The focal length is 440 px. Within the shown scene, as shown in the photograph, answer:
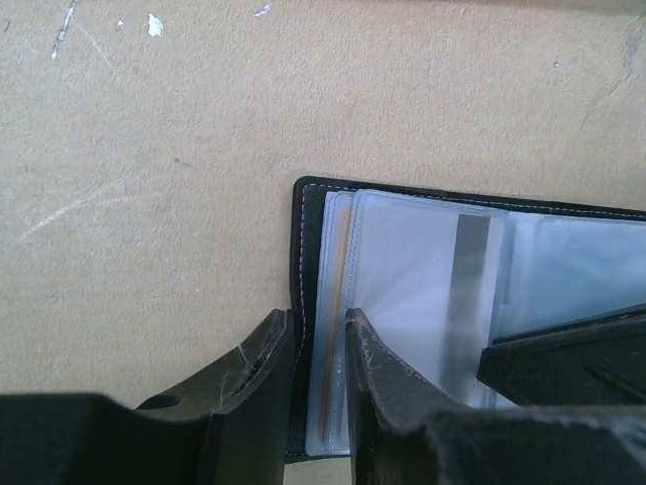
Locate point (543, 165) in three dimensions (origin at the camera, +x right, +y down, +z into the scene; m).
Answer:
(0.089, -0.031, 0.171)

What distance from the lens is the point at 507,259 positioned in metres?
0.159

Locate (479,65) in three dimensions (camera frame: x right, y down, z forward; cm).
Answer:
(6.1, -6.9, 16.5)

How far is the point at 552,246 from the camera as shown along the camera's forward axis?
0.161 m

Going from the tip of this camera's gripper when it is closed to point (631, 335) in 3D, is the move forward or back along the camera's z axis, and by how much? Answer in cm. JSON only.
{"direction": "back", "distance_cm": 2.3}

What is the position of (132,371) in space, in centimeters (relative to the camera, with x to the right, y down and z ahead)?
(-6.7, 4.5, 15.4)

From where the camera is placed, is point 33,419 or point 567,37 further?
point 567,37

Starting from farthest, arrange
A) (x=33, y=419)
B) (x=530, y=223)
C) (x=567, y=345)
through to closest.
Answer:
1. (x=530, y=223)
2. (x=567, y=345)
3. (x=33, y=419)

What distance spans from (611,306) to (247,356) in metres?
0.145

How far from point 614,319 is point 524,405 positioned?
41 mm

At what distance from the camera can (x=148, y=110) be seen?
14.9cm

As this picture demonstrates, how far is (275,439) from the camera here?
0.109 meters

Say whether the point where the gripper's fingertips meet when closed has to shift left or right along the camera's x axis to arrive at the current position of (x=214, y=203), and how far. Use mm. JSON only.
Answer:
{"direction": "left", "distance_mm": 37}

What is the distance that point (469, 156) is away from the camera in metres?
0.167

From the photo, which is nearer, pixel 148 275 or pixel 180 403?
pixel 180 403

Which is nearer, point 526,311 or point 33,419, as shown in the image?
point 33,419

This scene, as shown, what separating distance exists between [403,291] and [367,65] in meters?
0.084

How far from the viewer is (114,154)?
14.9 cm

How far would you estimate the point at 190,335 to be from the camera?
156 mm

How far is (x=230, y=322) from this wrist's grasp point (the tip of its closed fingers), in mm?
34

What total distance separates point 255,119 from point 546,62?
0.118m

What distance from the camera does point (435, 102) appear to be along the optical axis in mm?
163

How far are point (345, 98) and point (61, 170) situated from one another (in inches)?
3.94

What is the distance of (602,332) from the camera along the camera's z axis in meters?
0.129

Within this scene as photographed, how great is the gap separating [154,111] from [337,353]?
0.343 feet

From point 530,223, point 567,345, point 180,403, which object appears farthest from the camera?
point 530,223

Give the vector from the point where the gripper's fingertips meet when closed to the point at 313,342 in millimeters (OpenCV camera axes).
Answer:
(-2, 9, 6)
